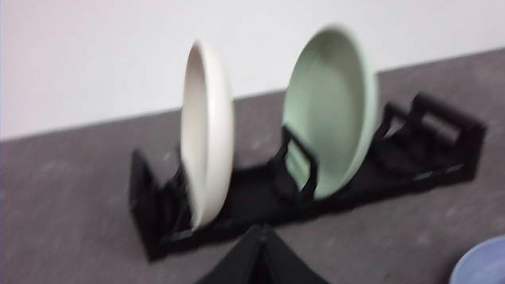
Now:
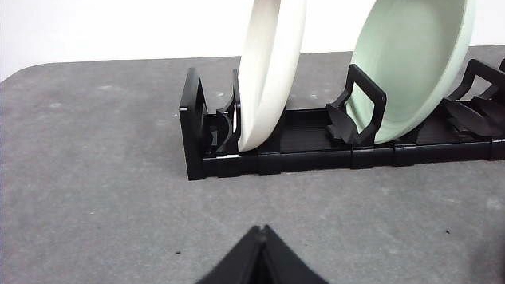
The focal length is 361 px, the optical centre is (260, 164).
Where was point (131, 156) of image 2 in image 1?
[88, 245]
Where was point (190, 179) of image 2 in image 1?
[151, 260]
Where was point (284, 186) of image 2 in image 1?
hidden
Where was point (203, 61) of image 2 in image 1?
[144, 119]
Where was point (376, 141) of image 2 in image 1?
[317, 197]
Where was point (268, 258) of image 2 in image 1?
on the gripper
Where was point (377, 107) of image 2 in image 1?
[312, 167]
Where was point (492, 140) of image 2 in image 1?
[413, 179]
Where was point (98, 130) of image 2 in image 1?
[49, 219]
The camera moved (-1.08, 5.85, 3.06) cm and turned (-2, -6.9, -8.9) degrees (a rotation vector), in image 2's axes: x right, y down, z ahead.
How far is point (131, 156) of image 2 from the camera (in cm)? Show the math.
Match in image 1: (88, 245)
Lens distortion: small
Corrected for the turn = (88, 245) rotated by (2, 6.9, 8.9) degrees = (131, 206)
Parallax in y = 206 - 156 = 50 px
Pixels from centre = 206 - 164 = 42 px
Depth = (focal length × move down - pixels from centre × move ahead) / parallax = (361 × 5.85 - 42 × 3.06) / 50 = (2111.85 - 128.52) / 50 = 1983.33 / 50 = 39.7 cm
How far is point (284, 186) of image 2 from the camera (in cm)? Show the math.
Match in image 1: hidden, so can't triangulate
Depth by eye ≈ 35.4 cm
